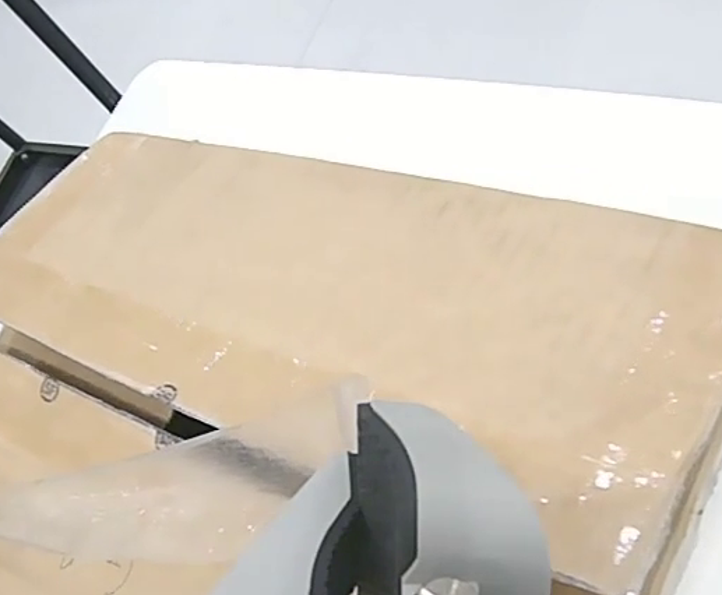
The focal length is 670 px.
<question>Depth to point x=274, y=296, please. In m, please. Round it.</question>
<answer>About 0.24 meters.</answer>
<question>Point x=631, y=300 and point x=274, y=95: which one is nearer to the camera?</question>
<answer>Point x=631, y=300.</answer>
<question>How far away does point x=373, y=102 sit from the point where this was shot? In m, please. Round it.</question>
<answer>About 0.54 meters.</answer>
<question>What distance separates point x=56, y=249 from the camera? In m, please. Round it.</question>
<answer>About 0.30 meters.</answer>
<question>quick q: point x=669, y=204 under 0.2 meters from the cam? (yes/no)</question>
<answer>No.</answer>
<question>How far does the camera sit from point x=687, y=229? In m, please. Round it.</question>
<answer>About 0.20 meters.</answer>
